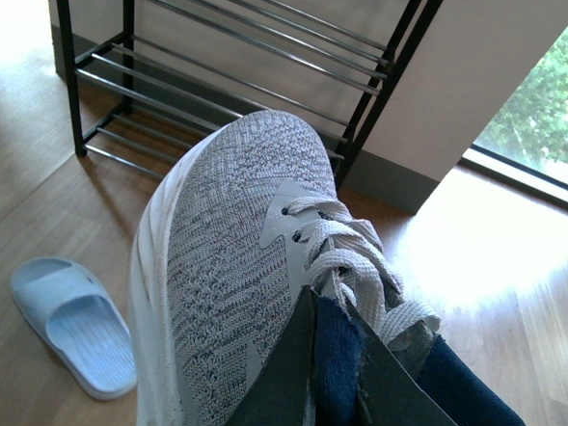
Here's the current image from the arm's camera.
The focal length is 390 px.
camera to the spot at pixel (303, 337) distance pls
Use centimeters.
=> 7.6
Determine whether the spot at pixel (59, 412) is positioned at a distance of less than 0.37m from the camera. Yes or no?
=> No
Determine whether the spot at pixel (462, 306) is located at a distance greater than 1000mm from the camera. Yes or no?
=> No
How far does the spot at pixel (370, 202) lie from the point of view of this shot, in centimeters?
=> 97.0
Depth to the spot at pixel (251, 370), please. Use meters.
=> 0.106
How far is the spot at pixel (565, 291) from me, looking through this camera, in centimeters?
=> 97.7
